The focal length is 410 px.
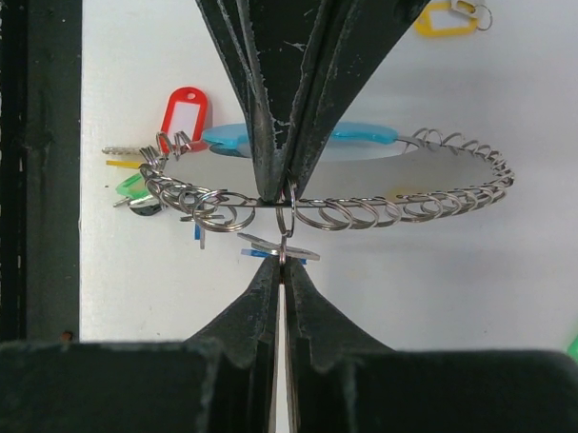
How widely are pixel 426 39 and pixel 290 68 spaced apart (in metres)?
0.224

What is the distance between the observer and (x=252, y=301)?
10.1cm

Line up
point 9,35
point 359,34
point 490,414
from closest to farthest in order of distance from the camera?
point 490,414 < point 359,34 < point 9,35

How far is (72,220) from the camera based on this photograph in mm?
243

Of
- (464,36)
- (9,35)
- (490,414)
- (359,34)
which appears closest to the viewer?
(490,414)

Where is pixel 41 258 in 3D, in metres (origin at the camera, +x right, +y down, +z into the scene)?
(-0.147, 0.025, 0.240)

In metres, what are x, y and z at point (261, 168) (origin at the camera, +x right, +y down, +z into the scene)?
(-0.009, -0.015, 0.128)

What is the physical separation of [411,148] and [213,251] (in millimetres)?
145

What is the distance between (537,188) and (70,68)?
319mm

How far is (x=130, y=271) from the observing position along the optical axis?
23.6 centimetres

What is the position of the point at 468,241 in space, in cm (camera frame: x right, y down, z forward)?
(12.4, 1.7, 28.1)

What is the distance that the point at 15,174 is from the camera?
23.1cm

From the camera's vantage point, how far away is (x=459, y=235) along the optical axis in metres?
0.280

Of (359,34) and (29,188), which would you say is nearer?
(359,34)

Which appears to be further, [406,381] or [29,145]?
[29,145]

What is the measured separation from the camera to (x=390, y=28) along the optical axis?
0.283 ft

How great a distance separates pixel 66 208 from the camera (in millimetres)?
241

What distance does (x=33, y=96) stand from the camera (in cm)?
24.1

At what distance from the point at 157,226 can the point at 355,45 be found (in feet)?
0.597

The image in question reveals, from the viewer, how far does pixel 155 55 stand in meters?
0.241

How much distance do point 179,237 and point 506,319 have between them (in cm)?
23.0

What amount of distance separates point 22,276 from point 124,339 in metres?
0.070

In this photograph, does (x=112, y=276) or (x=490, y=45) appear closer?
(x=112, y=276)
